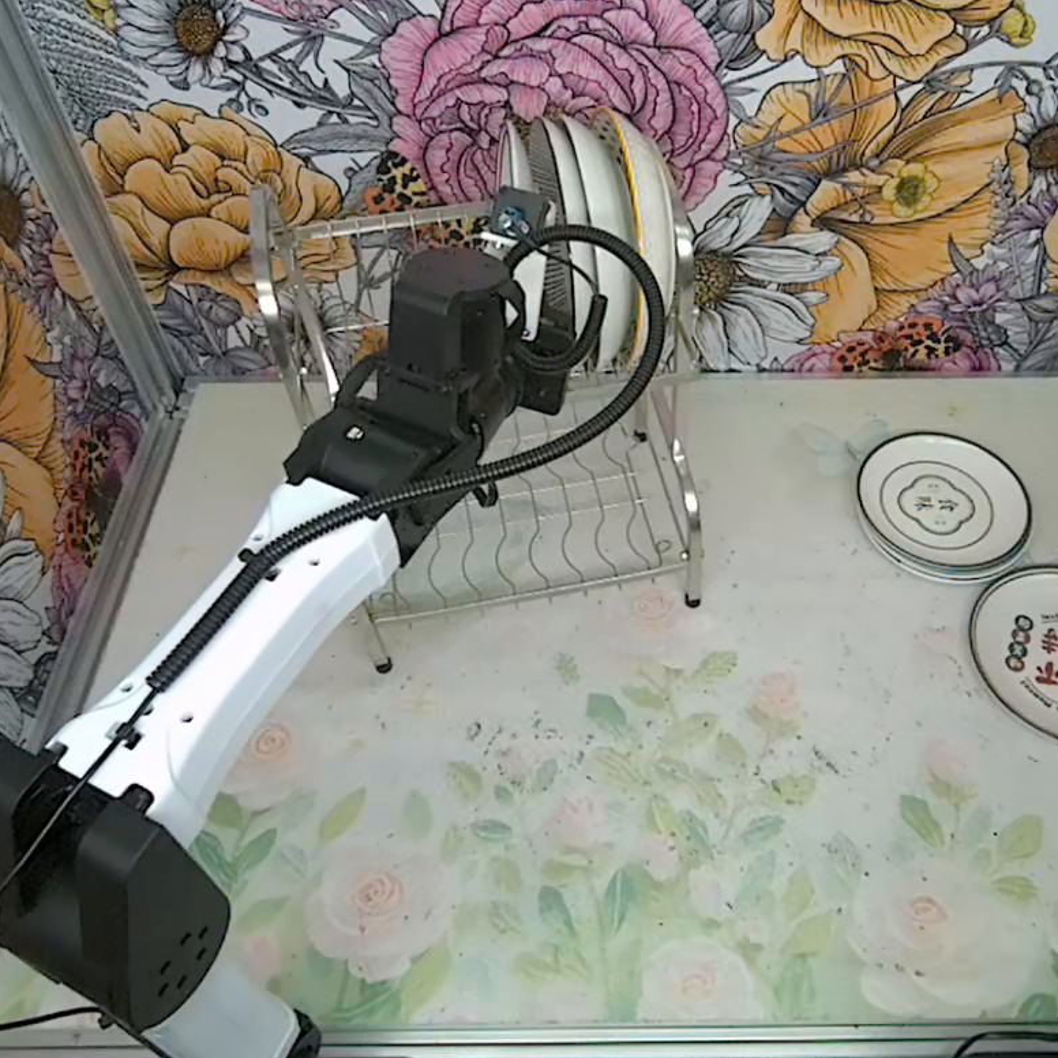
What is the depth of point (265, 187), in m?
1.064
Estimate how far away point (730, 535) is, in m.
1.089
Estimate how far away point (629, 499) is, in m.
1.064
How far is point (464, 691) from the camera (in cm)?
98.4
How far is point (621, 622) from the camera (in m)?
1.036
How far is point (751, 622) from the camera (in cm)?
102.8
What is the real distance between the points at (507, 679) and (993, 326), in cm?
70.7
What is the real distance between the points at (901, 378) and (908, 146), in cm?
32.5
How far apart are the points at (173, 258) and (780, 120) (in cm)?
67.1
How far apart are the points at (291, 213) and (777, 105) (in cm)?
51.8
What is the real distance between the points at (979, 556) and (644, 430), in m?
0.383
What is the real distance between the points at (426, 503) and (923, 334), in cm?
85.6
